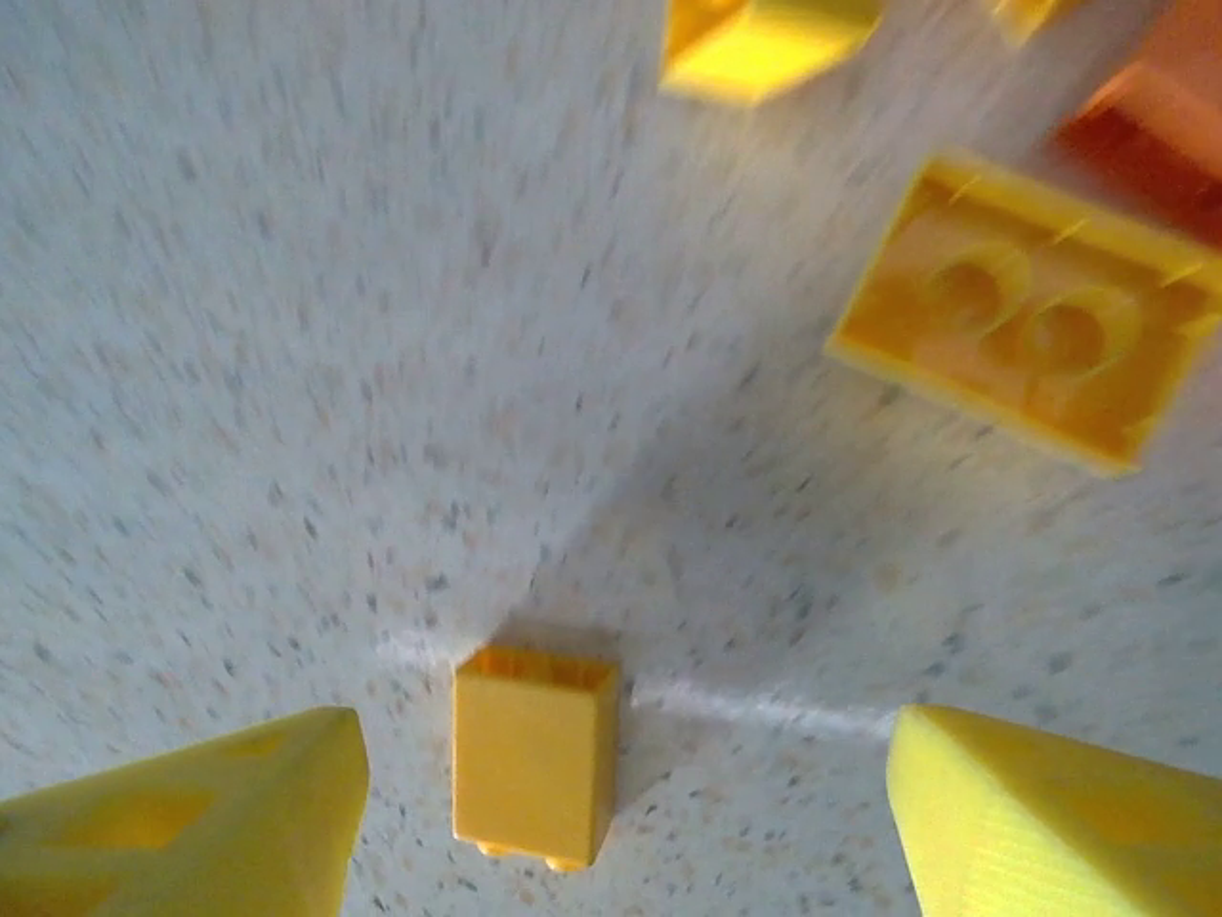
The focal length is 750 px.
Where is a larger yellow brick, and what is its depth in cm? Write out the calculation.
Position in the image: (1032, 316)
Endpoints: (989, 415), (1080, 201)
Size in pixels = sqrt((1080 - 989)^2 + (415 - 201)^2) = 233 px
Actual size ≈ 3.2 cm
Distance = focal length * actual size / size in pixels = 750 * 3.2 / 233 = 10.3 cm
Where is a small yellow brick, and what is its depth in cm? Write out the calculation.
Position in the image: (537, 755)
Endpoints: (528, 855), (539, 651)
Size in pixels = sqrt((539 - 528)^2 + (855 - 651)^2) = 204 px
Actual size ≈ 4.1 cm
Distance = focal length * actual size / size in pixels = 750 * 4.1 / 204 = 15.1 cm
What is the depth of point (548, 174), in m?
0.147
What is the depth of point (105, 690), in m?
0.198
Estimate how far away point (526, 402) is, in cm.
15.6
